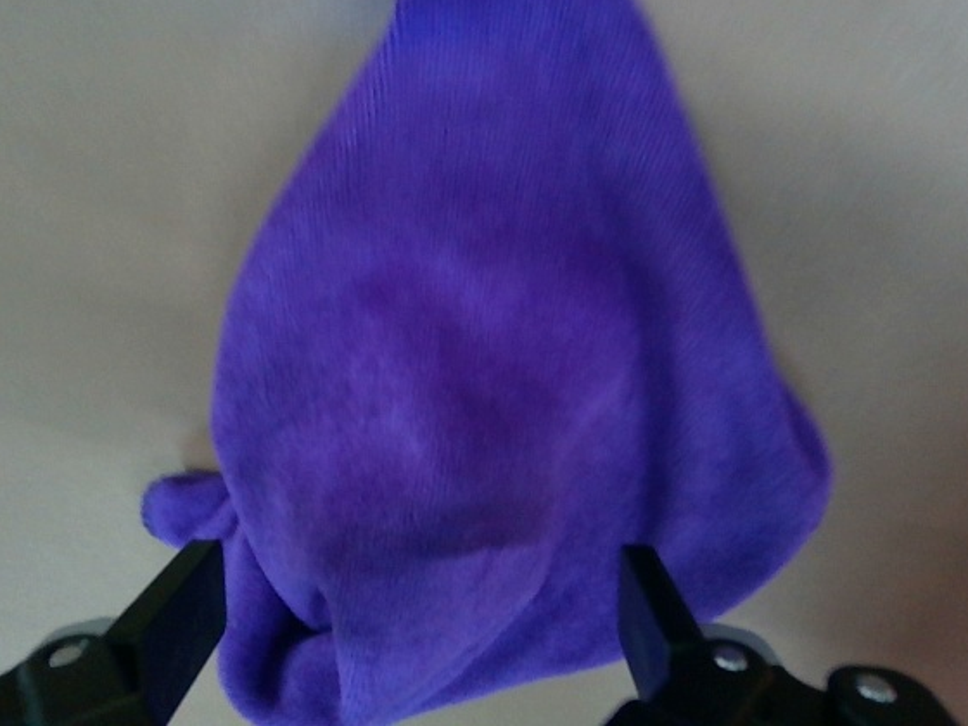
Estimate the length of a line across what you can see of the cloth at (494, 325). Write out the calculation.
True span ~ 13.3 cm
Endpoints: (214, 441), (725, 230)
Span in pixels = sqrt((725 - 214)**2 + (441 - 230)**2) = 553 px
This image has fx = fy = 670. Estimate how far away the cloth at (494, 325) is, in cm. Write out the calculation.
Depth = focal length * true span / span in pixels = 670 * 13.3 / 553 = 16.1 cm
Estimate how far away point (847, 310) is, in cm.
16.4
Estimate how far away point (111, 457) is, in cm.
20.1
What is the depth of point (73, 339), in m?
0.184
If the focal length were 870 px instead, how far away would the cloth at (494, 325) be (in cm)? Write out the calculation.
Depth = focal length * true span / span in pixels = 870 * 13.3 / 553 = 20.9 cm
